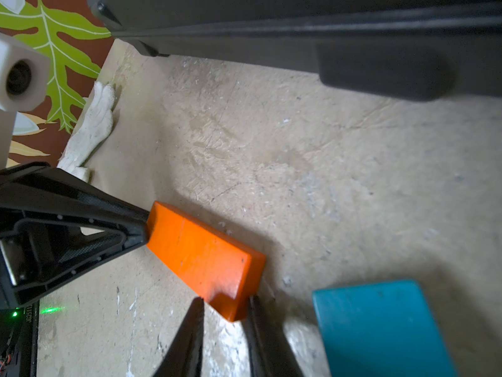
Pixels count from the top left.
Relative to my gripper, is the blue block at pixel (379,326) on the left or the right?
right
